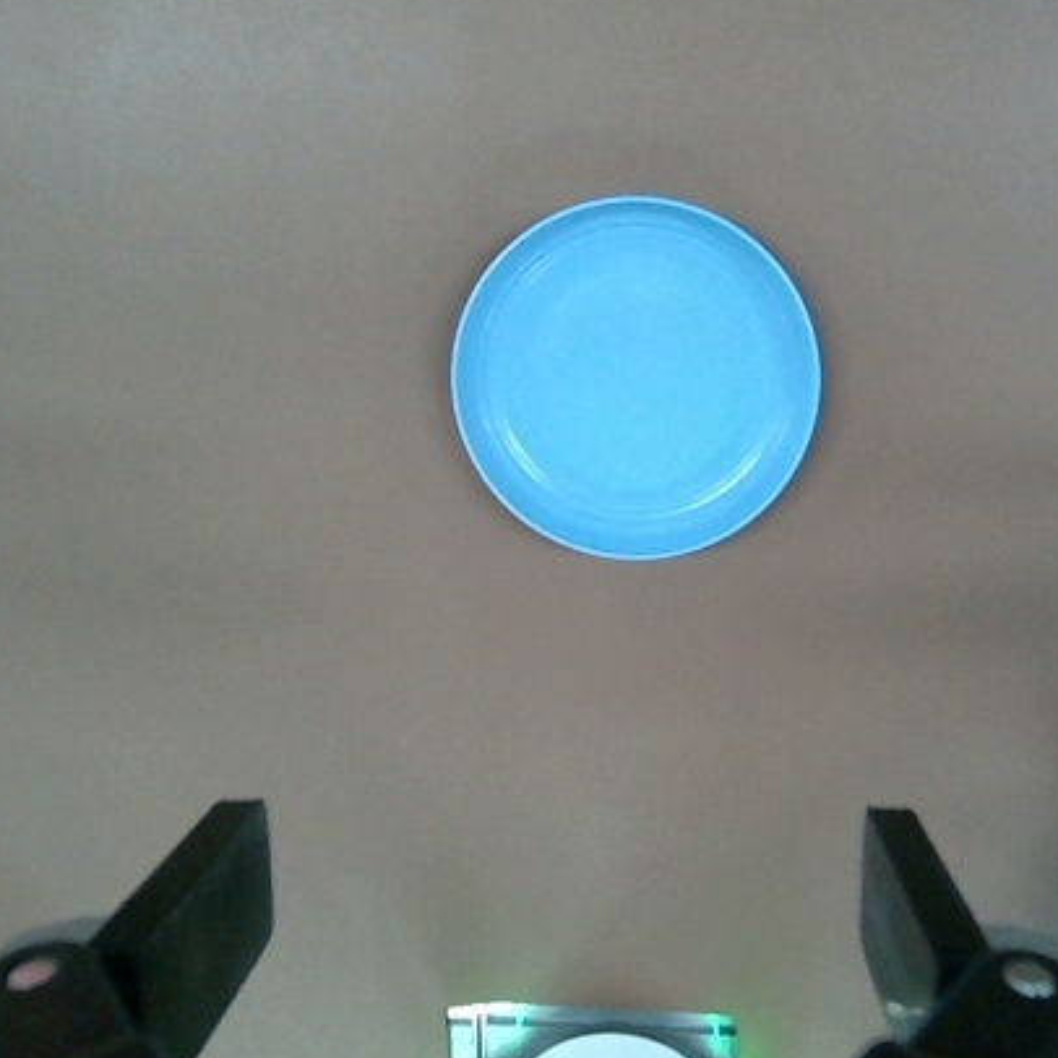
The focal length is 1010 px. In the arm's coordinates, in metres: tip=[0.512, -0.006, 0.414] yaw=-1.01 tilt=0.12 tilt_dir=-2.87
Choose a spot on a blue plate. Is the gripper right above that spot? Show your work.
Blue plate: pixel (639, 358)
Spot straight below the gripper: (641, 399)
Offset right in the picture ≈ -0.002 m
Offset up in the picture ≈ 0.024 m
Picture right, in the arm's axes = (cos(yaw), sin(yaw)) = (cos(-1.01), sin(-1.01)) = (0.532, -0.847)
Picture up, in the arm's axes = (-sin(yaw), cos(yaw)) = (0.847, 0.532)
Move = offset right × picture right + offset up × picture up = -0.002 × (0.532, -0.847) + 0.024 × (0.847, 0.532) = (0.019, 0.014) m
Goal = tip + move = (0.512, -0.006) + (0.019, 0.014) = (0.531, 0.008) m
Length of the move = √(0.019² + 0.014²) = 0.024 m
Lined up (within 0.02 m)? 0.024 ≥ 0.02, so no
